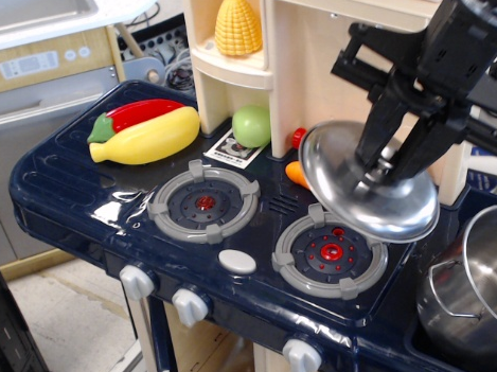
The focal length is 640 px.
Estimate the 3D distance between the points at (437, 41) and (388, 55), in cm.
2.5
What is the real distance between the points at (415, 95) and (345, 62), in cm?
3.9
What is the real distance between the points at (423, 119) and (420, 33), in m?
0.043
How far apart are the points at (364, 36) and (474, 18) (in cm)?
5.8
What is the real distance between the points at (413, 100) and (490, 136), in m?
0.044
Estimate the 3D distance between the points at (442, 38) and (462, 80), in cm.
2.3
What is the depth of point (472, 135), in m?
0.333
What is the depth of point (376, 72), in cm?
32.6
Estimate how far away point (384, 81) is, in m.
0.325
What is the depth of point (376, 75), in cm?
32.5
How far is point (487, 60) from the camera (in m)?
0.292
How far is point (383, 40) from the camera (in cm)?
31.2
